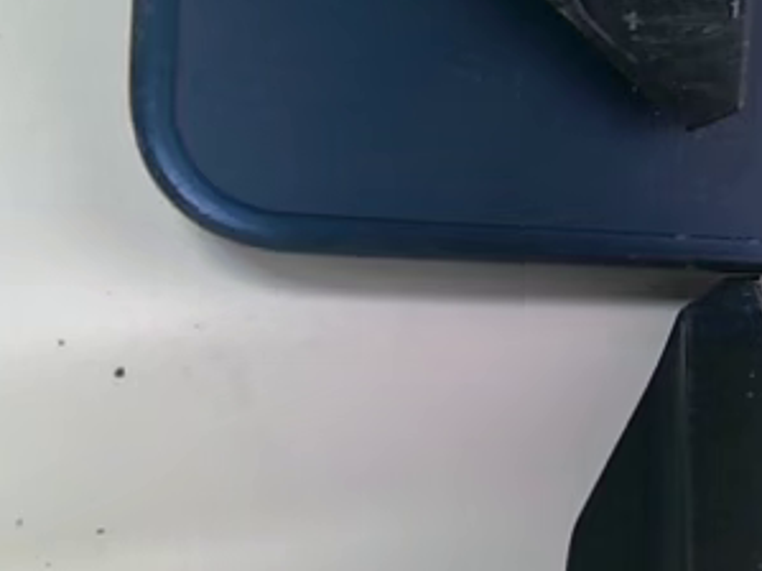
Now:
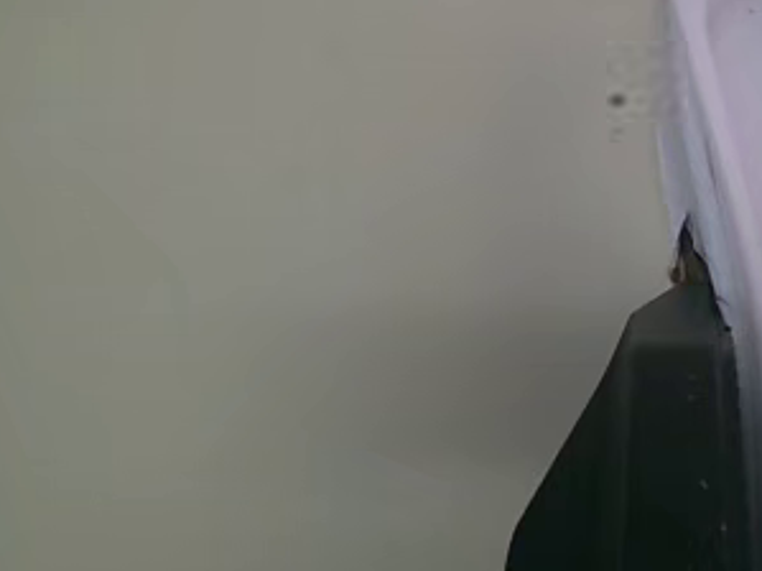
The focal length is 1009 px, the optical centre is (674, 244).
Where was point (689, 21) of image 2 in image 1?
out of view
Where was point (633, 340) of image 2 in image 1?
on the gripper
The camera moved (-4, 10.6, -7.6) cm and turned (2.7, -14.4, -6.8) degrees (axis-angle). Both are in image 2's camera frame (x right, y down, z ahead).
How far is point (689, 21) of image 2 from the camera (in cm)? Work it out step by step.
Match in image 1: out of view, so can't triangulate
Depth by eye ≈ 10.7 cm
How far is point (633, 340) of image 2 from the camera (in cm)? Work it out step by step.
Match in image 1: it moves with the camera, so can't triangulate
Depth by eye ≈ 7.5 cm
